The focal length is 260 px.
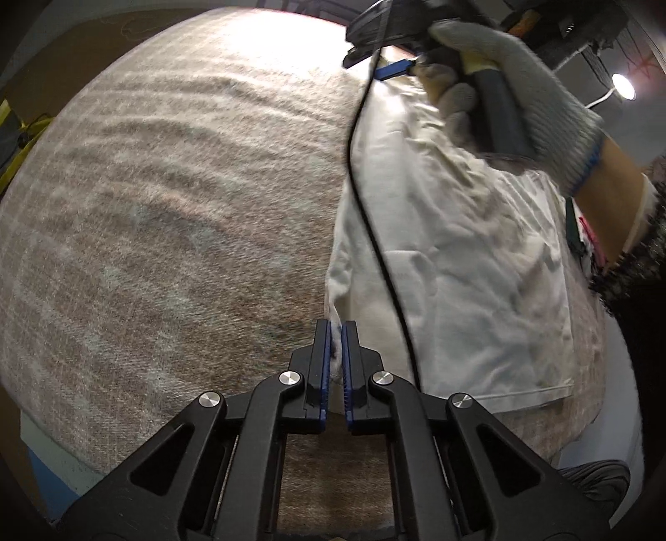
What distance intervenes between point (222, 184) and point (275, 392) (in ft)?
0.390

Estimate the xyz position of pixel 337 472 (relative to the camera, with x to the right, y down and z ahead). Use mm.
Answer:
(2, 109, 102)

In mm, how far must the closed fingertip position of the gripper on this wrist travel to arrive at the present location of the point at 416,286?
57

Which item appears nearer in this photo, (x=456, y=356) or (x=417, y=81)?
(x=456, y=356)

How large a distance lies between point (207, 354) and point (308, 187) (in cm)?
11.2

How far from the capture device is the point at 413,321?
14.1 cm

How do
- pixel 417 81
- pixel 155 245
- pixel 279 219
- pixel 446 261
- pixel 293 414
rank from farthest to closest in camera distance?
pixel 417 81, pixel 446 261, pixel 279 219, pixel 155 245, pixel 293 414

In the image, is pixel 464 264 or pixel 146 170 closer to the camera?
pixel 146 170

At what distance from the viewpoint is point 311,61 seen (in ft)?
0.713

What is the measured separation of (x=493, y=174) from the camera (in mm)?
249

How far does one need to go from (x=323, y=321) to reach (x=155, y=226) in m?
0.104

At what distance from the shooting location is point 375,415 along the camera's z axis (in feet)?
0.215

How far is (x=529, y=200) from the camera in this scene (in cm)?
27.3

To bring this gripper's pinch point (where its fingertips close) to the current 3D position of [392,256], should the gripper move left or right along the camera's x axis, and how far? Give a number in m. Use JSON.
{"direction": "right", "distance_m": 0.036}

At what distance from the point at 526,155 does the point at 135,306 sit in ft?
0.741

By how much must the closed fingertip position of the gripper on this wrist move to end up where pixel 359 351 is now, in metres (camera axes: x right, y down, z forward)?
(0.010, -0.001, -0.035)

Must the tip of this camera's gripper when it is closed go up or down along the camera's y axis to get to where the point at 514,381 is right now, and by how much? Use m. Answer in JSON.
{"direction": "down", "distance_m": 0.064}

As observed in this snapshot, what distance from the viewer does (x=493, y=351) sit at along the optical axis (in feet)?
0.521

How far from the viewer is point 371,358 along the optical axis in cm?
9.3

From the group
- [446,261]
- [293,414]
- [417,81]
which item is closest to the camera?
[293,414]

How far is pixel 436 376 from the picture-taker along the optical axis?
13.4 cm

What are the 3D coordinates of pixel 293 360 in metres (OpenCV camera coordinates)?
(-0.015, 0.036, 0.090)

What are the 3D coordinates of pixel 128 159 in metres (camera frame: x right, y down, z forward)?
(-0.135, -0.069, 0.118)

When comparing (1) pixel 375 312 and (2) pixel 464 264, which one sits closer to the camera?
(1) pixel 375 312

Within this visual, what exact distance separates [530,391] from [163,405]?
278 mm

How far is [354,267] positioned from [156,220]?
116 mm

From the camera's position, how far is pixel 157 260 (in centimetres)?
11.0
